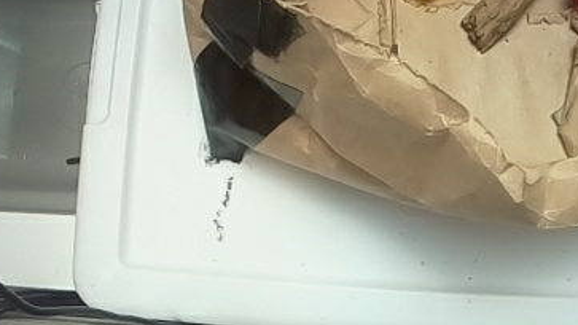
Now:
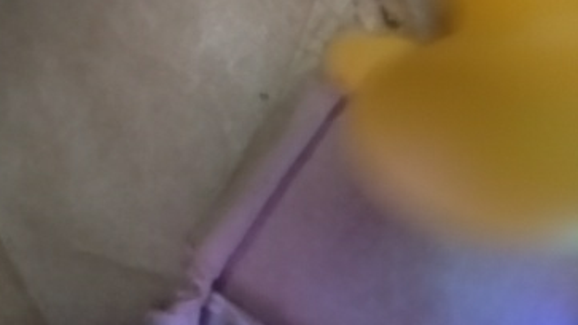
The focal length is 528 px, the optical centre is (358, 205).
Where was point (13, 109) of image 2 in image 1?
out of view
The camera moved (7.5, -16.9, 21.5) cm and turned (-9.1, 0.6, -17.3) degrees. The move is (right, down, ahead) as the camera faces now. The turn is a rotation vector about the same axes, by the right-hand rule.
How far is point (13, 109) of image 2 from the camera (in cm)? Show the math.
Match in image 1: out of view, so can't triangulate
Estimated depth ≈ 5.9 cm
